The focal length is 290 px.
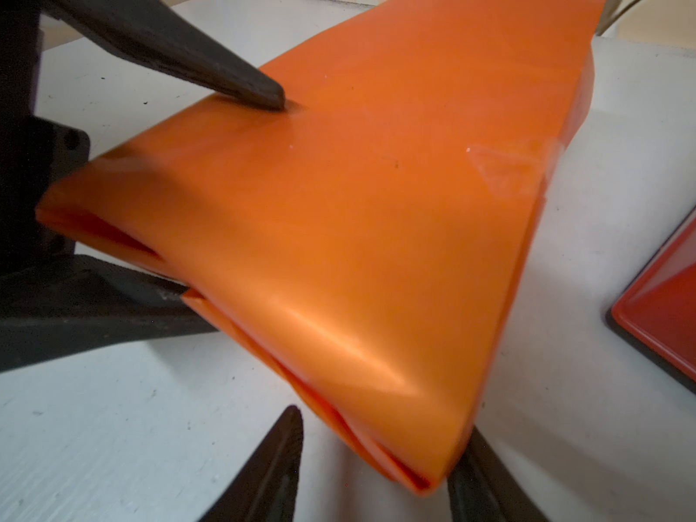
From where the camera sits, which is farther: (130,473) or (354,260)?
(130,473)

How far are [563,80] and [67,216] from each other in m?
0.175

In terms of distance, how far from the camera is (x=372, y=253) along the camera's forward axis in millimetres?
73

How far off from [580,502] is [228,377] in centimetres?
13.9

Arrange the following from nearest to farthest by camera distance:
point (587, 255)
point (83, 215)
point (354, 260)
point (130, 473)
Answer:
point (354, 260) → point (83, 215) → point (130, 473) → point (587, 255)

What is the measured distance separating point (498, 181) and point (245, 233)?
2.85 inches

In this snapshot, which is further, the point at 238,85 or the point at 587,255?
the point at 587,255

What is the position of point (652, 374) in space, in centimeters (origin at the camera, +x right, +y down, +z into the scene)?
(12.3, 4.3, 10.9)

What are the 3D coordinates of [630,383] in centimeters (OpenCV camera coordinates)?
(11.3, 4.6, 10.8)

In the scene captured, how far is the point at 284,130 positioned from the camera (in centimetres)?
10.5

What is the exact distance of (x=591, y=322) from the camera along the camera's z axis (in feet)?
0.407

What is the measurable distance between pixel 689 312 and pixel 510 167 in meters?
0.084

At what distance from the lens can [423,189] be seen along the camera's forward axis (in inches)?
3.28

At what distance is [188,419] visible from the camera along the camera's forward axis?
0.416 feet

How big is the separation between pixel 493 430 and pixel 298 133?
12.5 centimetres

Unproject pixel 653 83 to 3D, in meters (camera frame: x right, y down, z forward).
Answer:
(0.271, -0.147, 0.232)

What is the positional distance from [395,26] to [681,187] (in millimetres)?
195

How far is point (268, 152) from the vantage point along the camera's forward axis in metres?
0.098

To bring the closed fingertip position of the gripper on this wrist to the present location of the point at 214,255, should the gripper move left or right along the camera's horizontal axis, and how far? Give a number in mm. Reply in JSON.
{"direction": "left", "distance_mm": 40}

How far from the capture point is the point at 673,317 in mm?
98

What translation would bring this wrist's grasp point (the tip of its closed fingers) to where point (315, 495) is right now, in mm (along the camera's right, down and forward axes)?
(-18, 29, 10)

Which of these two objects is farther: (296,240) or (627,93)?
(627,93)

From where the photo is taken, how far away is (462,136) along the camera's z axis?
0.308 ft

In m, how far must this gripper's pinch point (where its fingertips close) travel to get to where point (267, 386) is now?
0.054

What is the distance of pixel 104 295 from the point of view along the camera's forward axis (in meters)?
0.102

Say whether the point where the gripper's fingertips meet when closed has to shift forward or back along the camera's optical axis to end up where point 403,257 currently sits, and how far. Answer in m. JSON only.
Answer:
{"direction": "back", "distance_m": 0.023}

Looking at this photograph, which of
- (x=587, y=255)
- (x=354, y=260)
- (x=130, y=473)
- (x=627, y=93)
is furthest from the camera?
(x=627, y=93)
